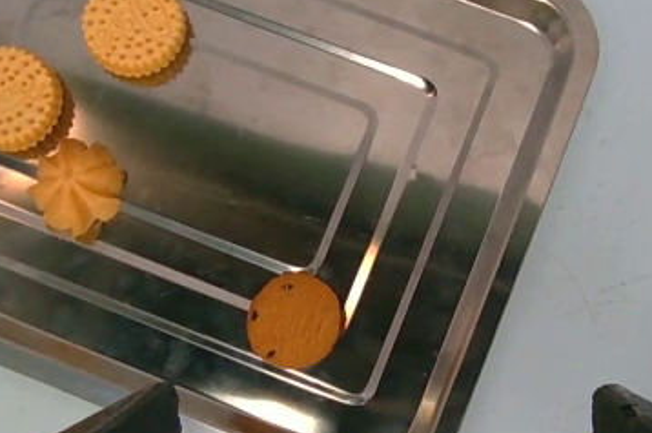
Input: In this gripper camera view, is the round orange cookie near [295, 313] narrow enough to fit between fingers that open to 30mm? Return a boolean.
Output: False
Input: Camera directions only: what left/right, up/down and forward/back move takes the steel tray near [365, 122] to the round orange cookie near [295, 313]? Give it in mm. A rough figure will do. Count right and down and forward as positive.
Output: -30, 89, -17
